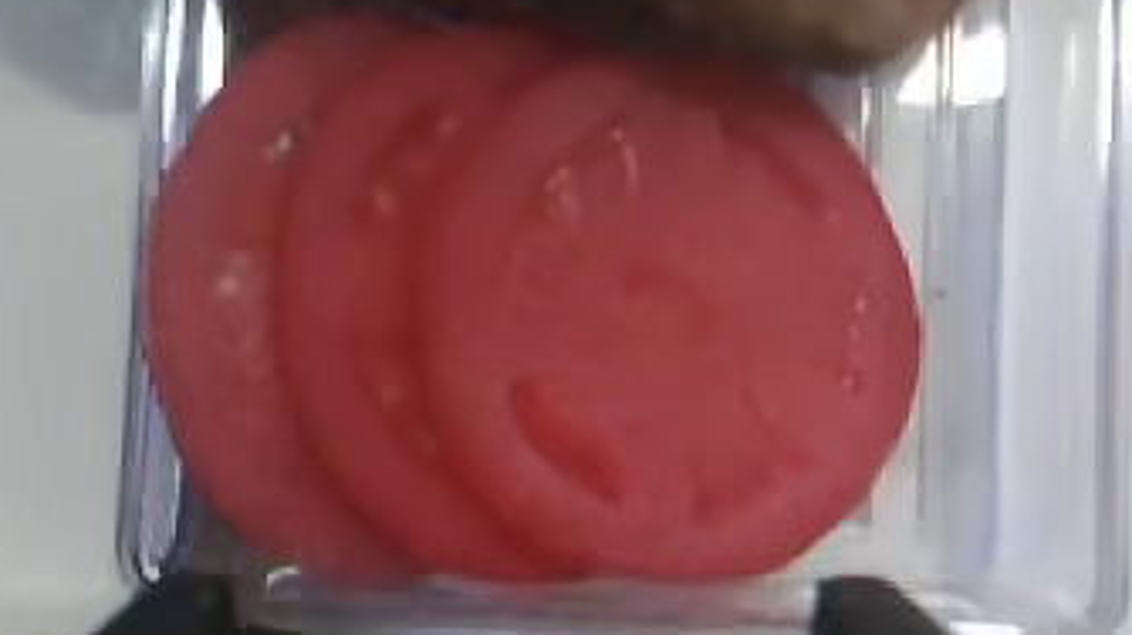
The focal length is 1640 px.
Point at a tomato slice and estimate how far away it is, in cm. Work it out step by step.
Position in the image: (670, 359)
Opposite edges: (670, 65), (670, 579)
Span in pixels = 579 - 65 = 514 px
Physical span ~ 7.4 cm
Distance from the camera = focal length * physical span / span in pixels = 1640 * 7.4 / 514 = 23.6 cm
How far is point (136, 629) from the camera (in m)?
0.106
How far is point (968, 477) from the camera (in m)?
0.259
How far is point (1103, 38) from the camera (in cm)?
26.2
